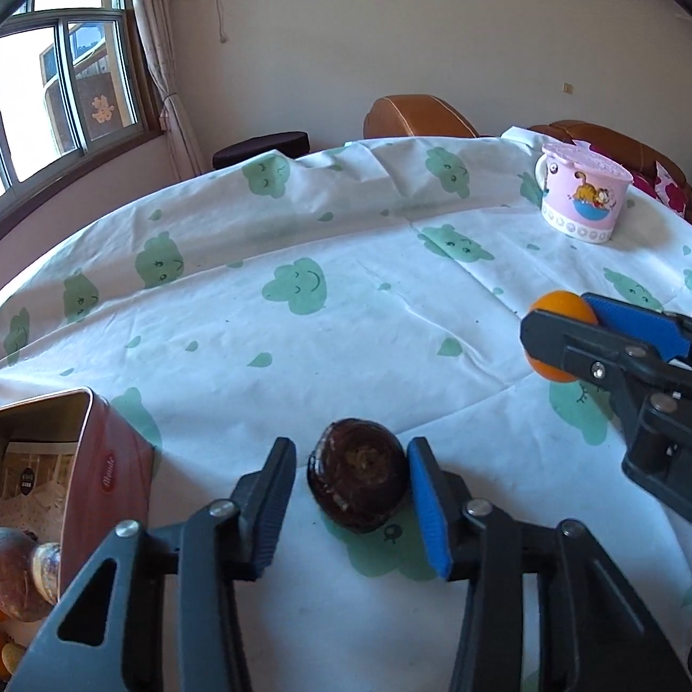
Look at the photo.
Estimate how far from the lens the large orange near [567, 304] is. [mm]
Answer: ~107 mm
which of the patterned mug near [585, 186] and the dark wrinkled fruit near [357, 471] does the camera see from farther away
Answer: The patterned mug
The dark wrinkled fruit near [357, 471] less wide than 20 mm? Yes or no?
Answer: No
